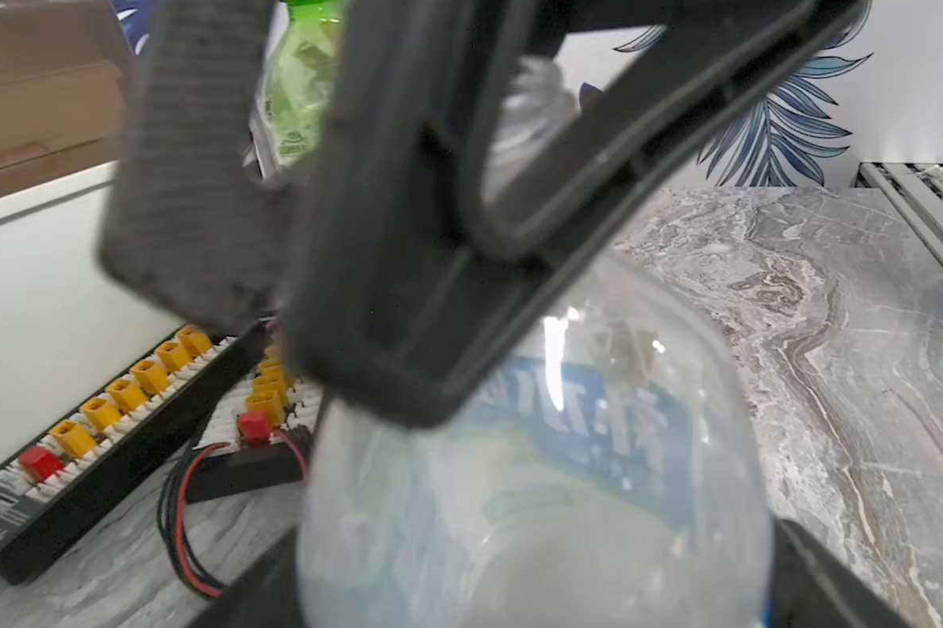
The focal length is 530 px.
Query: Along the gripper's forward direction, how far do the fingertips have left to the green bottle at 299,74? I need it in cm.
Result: 18.0 cm
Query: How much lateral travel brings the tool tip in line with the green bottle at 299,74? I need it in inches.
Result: 4.3 in left
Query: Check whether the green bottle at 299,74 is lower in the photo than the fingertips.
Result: no
